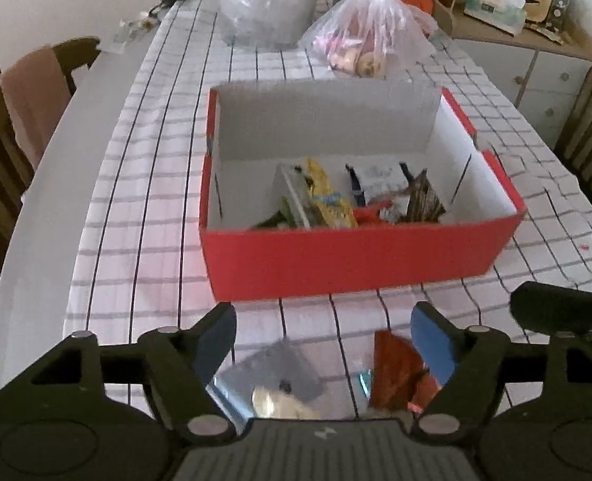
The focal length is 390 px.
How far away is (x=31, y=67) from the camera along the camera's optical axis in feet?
2.033

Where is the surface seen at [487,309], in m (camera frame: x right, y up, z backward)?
(0.192, -0.072, -0.362)

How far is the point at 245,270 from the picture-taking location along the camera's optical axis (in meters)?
0.315

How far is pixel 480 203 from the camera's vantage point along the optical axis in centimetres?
37.8

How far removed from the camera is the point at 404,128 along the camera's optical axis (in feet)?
1.548

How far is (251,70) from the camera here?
0.635 m

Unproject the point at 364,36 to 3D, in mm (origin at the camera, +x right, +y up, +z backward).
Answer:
(110, 342, -590)

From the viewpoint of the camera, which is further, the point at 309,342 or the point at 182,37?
the point at 182,37

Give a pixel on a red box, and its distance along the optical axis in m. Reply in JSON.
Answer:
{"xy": [360, 259], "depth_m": 0.319}

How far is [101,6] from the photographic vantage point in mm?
857

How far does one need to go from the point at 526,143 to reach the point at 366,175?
12.37 inches

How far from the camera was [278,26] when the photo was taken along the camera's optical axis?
653 millimetres

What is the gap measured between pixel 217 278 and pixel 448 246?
0.196m

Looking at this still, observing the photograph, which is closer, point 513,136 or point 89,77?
point 513,136

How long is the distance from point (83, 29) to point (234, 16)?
1.933ft

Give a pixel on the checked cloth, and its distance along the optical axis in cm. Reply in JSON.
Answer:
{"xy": [145, 181], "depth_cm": 45.5}

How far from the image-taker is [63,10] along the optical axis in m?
0.831

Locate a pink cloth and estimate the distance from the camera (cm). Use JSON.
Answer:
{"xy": [34, 102], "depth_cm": 65.9}

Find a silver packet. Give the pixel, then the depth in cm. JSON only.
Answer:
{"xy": [271, 372], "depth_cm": 30.6}

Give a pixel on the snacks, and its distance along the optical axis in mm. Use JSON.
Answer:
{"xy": [360, 199], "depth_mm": 437}

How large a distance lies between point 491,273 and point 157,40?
717mm

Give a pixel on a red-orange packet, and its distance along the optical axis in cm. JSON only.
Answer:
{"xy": [397, 365], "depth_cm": 29.6}

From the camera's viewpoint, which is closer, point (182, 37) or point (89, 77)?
point (89, 77)
